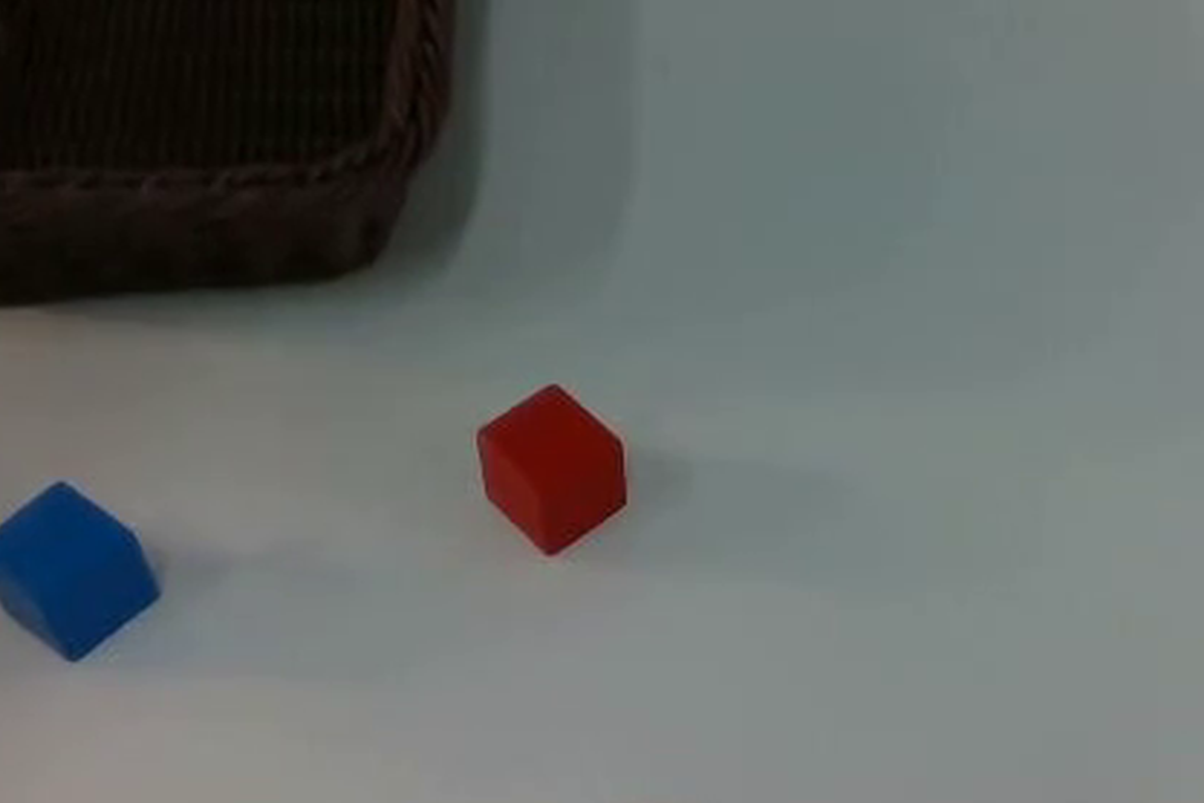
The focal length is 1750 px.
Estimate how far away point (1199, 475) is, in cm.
50.9
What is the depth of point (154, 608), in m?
0.483
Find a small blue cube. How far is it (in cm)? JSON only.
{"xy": [67, 570], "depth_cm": 45.7}
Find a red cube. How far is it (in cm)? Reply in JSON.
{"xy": [552, 466], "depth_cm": 47.6}
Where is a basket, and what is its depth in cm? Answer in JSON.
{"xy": [157, 241], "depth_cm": 52.4}
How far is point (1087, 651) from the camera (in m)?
0.469
